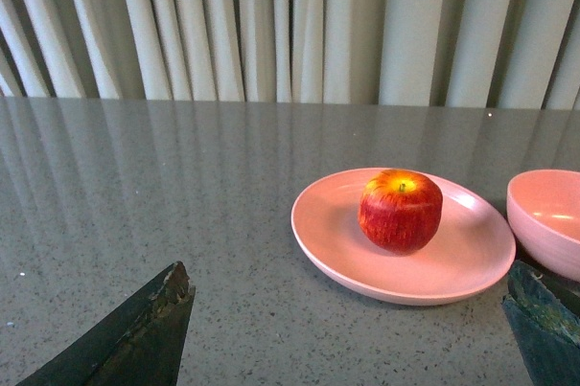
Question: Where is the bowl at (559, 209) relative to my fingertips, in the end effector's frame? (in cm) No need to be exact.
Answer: 24 right, 14 down, 24 forward

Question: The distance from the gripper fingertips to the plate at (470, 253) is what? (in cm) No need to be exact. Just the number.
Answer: 27

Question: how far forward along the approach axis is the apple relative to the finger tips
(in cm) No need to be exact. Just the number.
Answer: 18

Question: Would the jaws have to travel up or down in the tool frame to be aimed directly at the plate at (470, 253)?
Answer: down

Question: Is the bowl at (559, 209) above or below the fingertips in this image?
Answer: Above

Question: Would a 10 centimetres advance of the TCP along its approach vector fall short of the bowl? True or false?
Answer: True

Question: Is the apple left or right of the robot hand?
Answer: right

